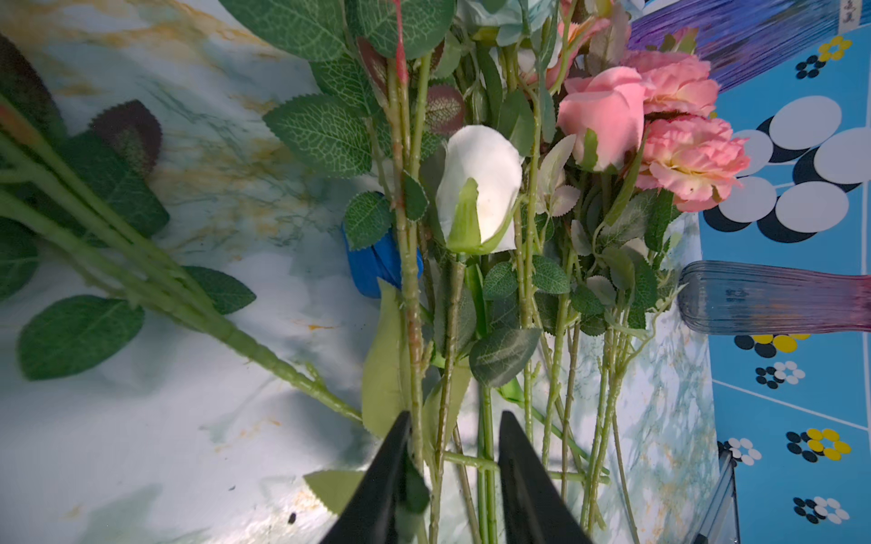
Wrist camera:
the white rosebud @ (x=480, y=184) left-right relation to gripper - right
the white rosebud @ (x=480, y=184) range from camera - 13.9 centimetres
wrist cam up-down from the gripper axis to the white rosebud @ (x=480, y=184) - 5.3 centimetres up
